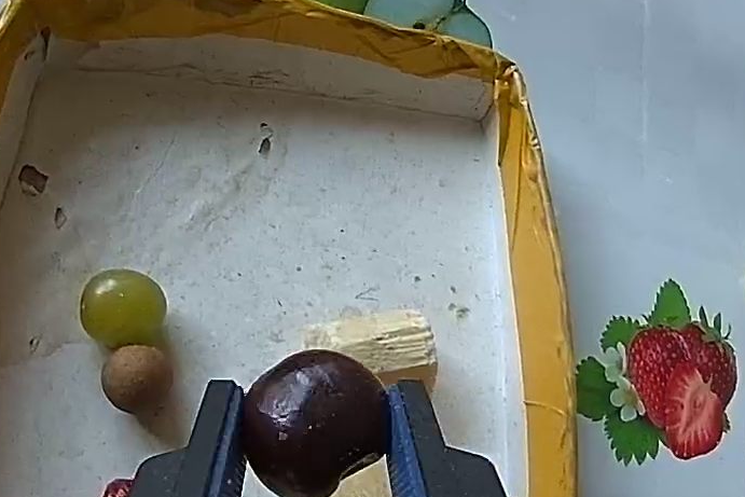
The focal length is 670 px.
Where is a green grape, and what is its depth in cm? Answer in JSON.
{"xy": [121, 306], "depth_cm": 19.0}
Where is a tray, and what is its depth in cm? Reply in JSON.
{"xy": [289, 161], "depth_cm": 24.1}
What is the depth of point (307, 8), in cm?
22.6
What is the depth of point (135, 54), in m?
0.235
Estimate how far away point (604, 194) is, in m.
0.261
